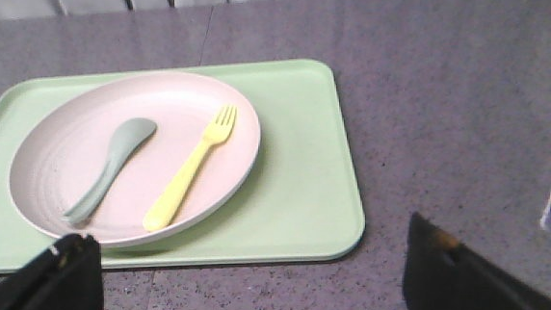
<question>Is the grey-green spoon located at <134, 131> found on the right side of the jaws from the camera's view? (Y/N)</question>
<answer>N</answer>
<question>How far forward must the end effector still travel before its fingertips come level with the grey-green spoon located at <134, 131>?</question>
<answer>337 mm</answer>
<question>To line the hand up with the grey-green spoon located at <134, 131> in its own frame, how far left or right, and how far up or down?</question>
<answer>109 mm to the left, 89 mm down</answer>
